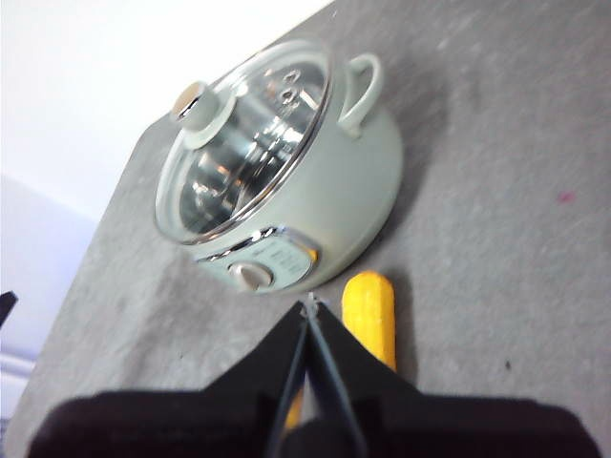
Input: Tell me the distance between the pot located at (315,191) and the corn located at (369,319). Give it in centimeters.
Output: 11.1 centimeters
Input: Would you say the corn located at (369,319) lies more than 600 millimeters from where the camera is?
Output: no
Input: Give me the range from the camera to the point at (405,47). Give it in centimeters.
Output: 54.7 centimeters
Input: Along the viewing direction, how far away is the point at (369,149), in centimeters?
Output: 37.1 centimeters
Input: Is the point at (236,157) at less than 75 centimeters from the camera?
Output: yes
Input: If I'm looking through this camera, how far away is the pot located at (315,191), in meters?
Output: 0.347 meters
